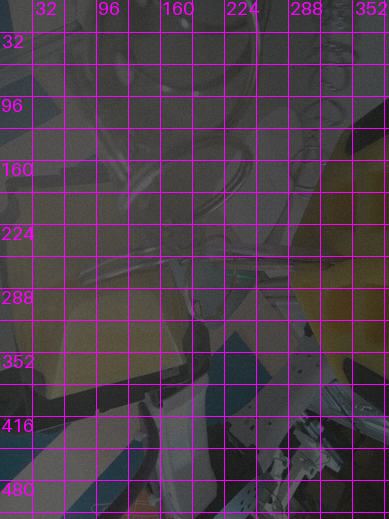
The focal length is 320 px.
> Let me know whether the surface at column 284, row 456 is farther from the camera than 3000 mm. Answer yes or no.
No.
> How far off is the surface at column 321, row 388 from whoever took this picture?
About 464 mm.
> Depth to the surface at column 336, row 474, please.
About 2480 mm.
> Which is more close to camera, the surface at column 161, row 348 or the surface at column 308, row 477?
The surface at column 161, row 348.
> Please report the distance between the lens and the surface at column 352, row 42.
About 333 mm.
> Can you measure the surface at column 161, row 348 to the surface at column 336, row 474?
About 3133 mm.
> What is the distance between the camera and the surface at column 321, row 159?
About 453 mm.
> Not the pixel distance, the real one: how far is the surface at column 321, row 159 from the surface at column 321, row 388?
About 332 mm.
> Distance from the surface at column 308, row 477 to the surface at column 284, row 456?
About 116 mm.
